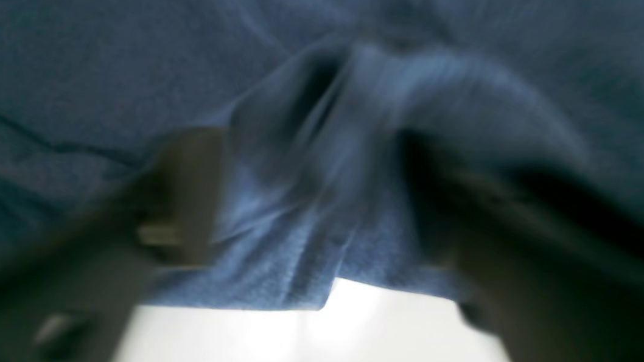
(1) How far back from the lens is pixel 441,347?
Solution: 19.5 cm
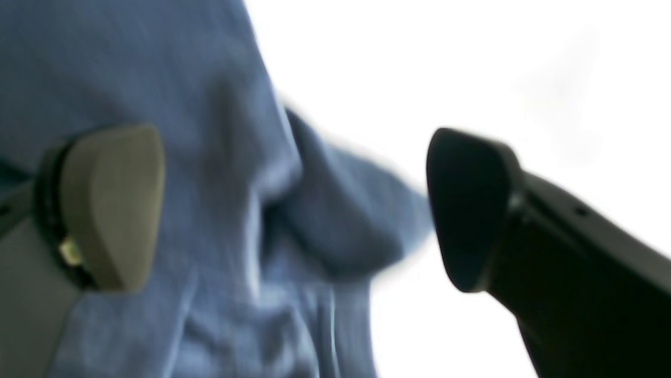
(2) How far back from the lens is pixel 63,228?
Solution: 6.5 cm
